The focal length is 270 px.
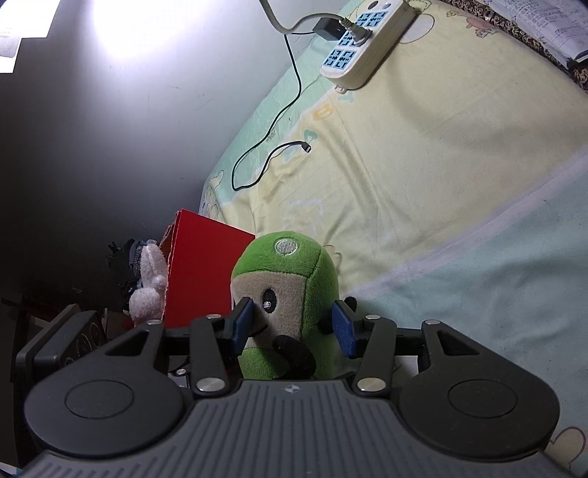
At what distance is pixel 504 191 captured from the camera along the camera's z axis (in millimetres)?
151

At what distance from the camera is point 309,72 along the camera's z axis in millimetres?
473

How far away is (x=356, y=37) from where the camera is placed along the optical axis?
285 mm

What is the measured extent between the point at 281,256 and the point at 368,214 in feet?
0.459

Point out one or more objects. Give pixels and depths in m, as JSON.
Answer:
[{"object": "pink plush rabbit", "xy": [148, 283], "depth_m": 0.330}, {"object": "red container", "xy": [200, 272], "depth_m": 0.326}]

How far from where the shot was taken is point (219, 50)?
0.527 metres

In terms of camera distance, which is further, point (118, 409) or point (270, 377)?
point (270, 377)

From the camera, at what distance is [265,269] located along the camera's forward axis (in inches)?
5.74

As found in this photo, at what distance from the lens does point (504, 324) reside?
12.9 centimetres

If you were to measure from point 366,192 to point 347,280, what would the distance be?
0.090 metres

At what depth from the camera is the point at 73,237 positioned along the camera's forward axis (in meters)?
1.052

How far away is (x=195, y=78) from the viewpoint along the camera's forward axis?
58.1 cm

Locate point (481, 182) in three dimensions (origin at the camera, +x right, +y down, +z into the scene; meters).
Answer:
(0.141, -0.042, 0.168)

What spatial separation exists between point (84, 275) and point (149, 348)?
1.845 meters

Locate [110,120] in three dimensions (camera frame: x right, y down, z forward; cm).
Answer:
(-54.0, -35.1, 62.6)

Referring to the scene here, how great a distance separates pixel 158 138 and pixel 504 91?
825 mm

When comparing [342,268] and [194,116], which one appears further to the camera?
[194,116]

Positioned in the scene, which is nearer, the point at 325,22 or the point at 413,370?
the point at 413,370
